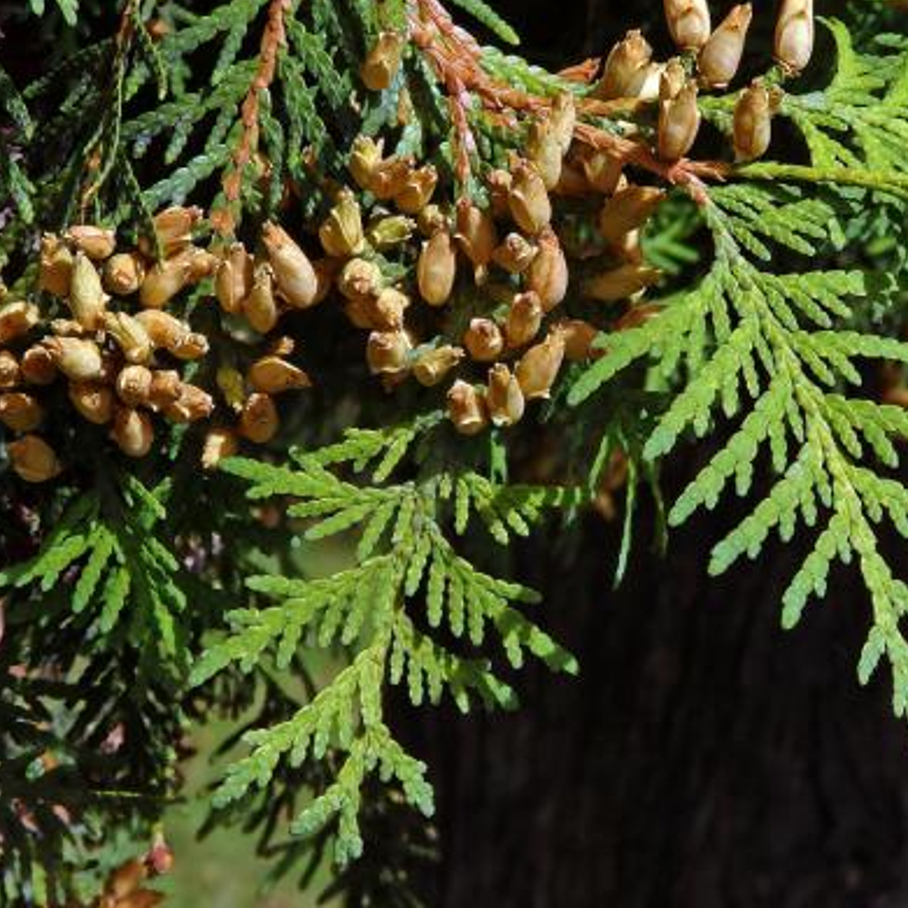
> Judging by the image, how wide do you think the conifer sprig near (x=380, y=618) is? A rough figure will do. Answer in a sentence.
The real width of the conifer sprig near (x=380, y=618) is roughly 4 centimeters.
